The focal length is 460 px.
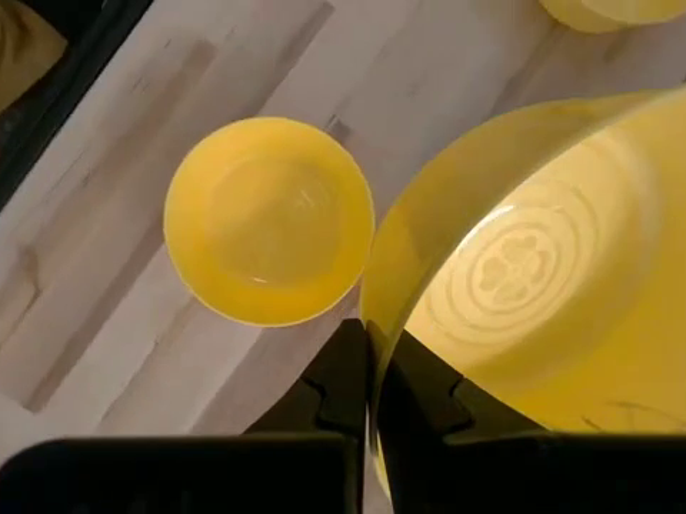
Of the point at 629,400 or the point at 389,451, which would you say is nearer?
the point at 389,451

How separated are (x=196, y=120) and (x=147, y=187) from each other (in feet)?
0.178

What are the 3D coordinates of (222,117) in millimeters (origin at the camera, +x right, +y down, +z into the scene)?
(-80, -92, 302)

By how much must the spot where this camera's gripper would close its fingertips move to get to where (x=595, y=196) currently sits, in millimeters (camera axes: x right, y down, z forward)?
(65, -36, 25)

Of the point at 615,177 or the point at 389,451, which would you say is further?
the point at 615,177

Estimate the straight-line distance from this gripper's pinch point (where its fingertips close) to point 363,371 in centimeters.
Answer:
3.2

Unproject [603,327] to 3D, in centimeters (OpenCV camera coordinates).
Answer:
(8.4, 2.3, 15.1)

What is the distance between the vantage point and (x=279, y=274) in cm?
30.8

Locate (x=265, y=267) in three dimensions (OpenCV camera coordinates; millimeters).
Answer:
(-52, 7, 307)

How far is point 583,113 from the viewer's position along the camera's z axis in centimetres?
8.6

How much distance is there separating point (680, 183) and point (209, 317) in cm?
26.3

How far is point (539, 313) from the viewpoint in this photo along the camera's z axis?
0.490 feet

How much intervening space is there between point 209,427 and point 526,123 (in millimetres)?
291

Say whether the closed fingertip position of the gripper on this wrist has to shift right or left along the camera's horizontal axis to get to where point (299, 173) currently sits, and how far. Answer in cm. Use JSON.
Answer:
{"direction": "left", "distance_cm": 3.5}

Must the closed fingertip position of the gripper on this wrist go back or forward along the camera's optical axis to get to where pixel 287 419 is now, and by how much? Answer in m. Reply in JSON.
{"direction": "back", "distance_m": 0.048}

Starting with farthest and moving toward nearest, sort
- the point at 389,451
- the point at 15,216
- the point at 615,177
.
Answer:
the point at 15,216 > the point at 615,177 > the point at 389,451

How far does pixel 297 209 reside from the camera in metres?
0.307

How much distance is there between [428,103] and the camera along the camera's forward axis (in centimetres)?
31.6

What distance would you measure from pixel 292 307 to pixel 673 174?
0.205 m

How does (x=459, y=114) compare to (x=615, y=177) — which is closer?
(x=615, y=177)

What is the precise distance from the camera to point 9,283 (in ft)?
0.960

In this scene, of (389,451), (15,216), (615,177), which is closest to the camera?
(389,451)

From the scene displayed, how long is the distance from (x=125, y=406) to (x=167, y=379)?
0.034 meters

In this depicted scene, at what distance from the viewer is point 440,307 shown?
136mm

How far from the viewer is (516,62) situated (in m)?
0.320

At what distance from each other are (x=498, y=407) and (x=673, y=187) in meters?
0.104

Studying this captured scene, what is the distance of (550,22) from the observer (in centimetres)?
32.1
